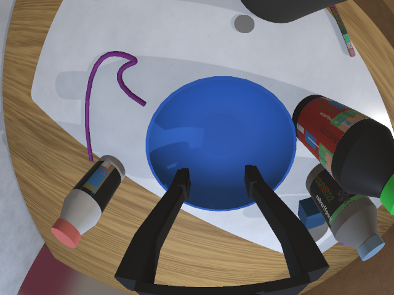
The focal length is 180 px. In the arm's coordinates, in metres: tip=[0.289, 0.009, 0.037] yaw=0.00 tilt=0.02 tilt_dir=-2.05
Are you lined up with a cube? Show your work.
Cube: pixel (310, 213)
Going straight down, the gripper lands at: (216, 156)
Gap right in the image ≈ 0.131 m
Gap up in the image ≈ -0.089 m
Image right, in the arm's axes = (cos(yaw), sin(yaw)) = (cos(0.00), sin(0.00)) = (1.000, 0.000)
Image up, in the arm's axes = (-sin(yaw), cos(yaw)) = (0.000, 1.000)
Move = gap right × image right + gap up × image up = 0.131 × (1.000, 0.000) + (-0.089) × (0.000, 1.000) = (0.131, -0.089) m
Target = tip + move = (0.289, 0.009) + (0.131, -0.089) = (0.420, -0.080) m
Length of the move = √(0.131² + (-0.089)²) = 0.158 m
Lined up (within 0.02 m)? 0.158 ≥ 0.02, so no
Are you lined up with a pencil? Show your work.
Pencil: pixel (343, 31)
Going straight down, the gripper lands at: (216, 156)
Gap right in the image ≈ 0.150 m
Gap up in the image ≈ 0.152 m
Image right, in the arm's axes = (cos(yaw), sin(yaw)) = (cos(0.00), sin(0.00)) = (1.000, 0.000)
Image up, in the arm's axes = (-sin(yaw), cos(yaw)) = (0.000, 1.000)
Move = gap right × image right + gap up × image up = 0.150 × (1.000, 0.000) + 0.152 × (0.000, 1.000) = (0.150, 0.152) m
Target = tip + move = (0.289, 0.009) + (0.150, 0.152) = (0.439, 0.161) m
Length of the move = √(0.150² + 0.152²) = 0.214 m
Lined up (within 0.02 m)? 0.214 ≥ 0.02, so no
